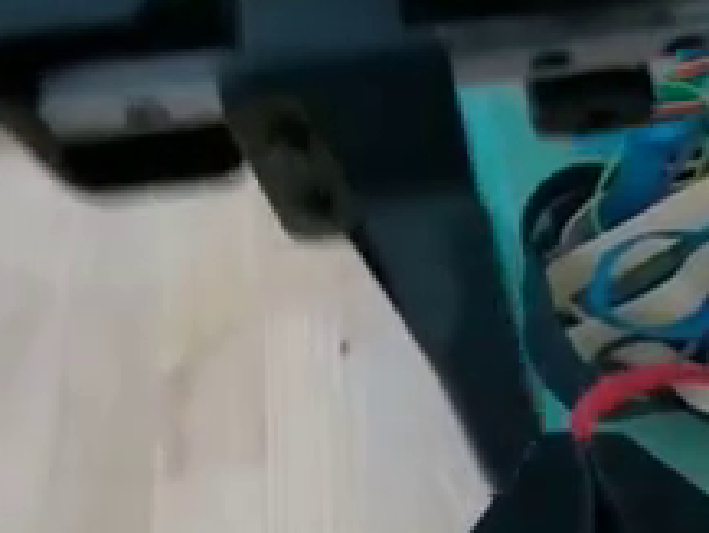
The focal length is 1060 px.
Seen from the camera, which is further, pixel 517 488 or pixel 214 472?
pixel 214 472

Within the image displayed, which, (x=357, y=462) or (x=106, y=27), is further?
(x=357, y=462)

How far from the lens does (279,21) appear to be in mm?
134

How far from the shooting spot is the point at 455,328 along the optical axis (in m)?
0.13

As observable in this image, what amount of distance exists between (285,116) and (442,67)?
0.068ft

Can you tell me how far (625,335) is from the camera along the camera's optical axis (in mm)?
342

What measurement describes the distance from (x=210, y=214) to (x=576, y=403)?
0.753ft

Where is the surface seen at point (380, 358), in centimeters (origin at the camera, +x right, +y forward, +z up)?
(1.1, 41.8, -3.6)

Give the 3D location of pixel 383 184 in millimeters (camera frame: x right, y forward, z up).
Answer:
(4, 135, 10)

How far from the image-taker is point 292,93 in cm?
13.0

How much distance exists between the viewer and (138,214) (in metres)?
0.51

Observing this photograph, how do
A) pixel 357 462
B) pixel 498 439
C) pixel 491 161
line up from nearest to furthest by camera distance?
1. pixel 498 439
2. pixel 357 462
3. pixel 491 161

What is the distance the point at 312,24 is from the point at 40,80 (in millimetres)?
40

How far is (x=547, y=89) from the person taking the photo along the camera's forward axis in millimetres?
166

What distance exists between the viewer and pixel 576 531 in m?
0.08

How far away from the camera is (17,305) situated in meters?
0.50

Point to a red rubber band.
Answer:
[671,394]

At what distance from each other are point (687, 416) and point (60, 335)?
0.28m
